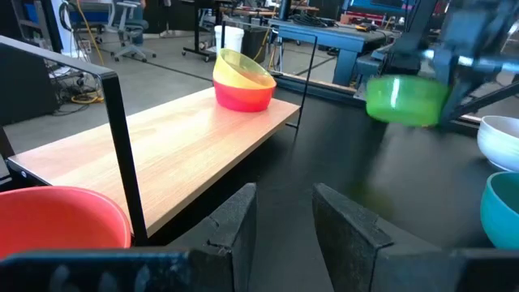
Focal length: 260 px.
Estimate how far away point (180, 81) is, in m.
3.167
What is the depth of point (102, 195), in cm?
20.2
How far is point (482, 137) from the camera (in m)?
0.496
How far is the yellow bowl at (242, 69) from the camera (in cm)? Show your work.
Real span ~ 11.1 cm
Edge pixels: (216, 62), (273, 86)
Apparent span = sqrt((273 - 216)**2 + (86 - 62)**2) = 62 px
Depth = focal length * real span / apparent span = 260 * 11.1 / 62 = 46.5 cm
